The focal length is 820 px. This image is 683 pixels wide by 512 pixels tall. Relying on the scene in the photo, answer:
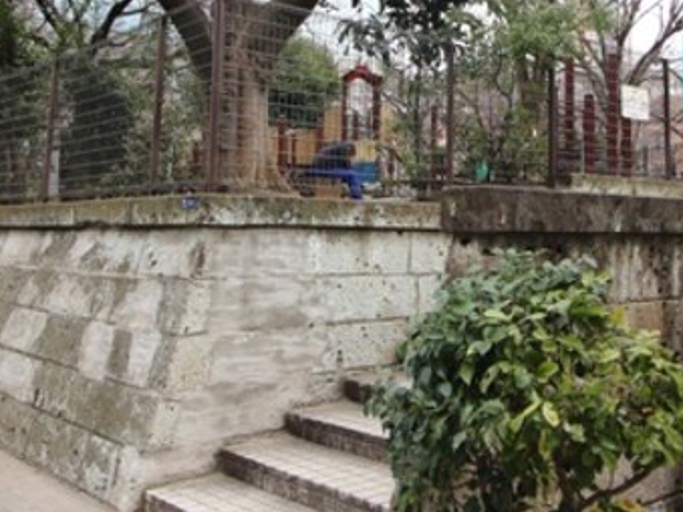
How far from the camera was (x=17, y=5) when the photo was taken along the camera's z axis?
525 inches

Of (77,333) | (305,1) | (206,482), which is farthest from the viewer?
(305,1)

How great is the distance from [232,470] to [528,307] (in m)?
2.87

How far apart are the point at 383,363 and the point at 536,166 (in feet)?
9.57

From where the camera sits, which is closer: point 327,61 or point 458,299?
point 458,299

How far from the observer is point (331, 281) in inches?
217

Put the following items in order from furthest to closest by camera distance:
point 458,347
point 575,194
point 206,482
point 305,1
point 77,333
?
point 305,1
point 77,333
point 206,482
point 575,194
point 458,347

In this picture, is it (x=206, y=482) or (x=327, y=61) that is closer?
(x=206, y=482)

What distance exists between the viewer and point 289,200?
5246 mm

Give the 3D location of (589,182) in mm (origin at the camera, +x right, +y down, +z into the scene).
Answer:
(2597, -773, 8333)

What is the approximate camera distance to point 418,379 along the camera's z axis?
9.00 ft

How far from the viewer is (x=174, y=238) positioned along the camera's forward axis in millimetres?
5244

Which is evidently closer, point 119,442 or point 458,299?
point 458,299

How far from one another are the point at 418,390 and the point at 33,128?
580 centimetres

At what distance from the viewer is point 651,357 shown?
8.62 feet

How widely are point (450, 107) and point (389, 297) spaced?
1.83 m

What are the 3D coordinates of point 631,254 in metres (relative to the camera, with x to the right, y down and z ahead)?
(1.57, -0.01, 4.31)

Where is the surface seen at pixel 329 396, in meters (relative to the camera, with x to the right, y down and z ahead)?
(-0.06, 0.92, 5.57)

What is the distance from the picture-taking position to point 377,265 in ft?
18.9

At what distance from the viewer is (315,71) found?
6.16 m

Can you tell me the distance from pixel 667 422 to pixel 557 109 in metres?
5.55

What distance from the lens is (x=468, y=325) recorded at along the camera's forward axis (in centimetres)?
269

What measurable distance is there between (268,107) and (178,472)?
2.52 meters
